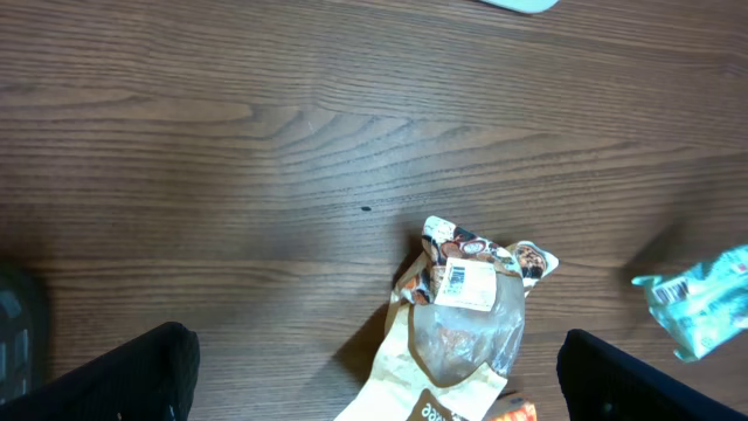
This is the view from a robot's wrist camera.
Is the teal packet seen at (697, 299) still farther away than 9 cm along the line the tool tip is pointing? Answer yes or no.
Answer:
Yes
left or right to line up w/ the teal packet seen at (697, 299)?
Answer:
It's right for the teal packet seen at (697, 299).
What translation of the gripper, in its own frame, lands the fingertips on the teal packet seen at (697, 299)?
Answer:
It's 27.6 cm to the right, 13.8 cm down and 18.6 cm forward in the gripper's frame.
